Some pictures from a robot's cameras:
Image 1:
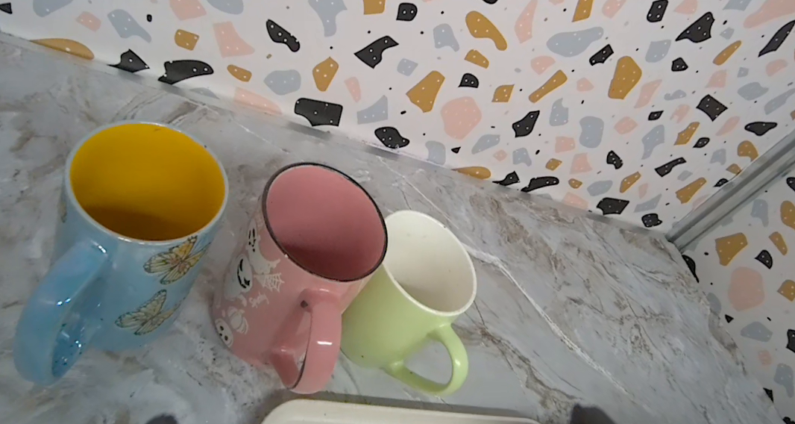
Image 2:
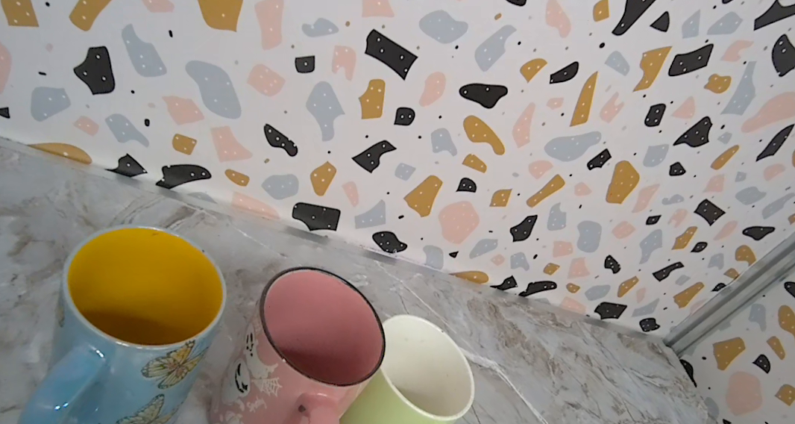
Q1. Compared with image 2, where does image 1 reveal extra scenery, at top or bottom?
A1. bottom

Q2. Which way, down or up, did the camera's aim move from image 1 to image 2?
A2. up

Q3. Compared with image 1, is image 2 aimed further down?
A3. no

